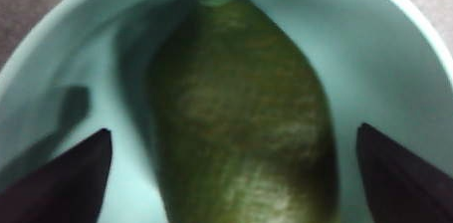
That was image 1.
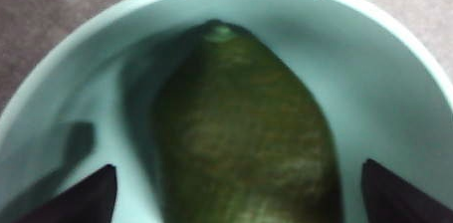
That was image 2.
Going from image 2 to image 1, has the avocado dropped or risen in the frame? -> risen
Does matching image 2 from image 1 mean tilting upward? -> yes
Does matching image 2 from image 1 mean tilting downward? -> no
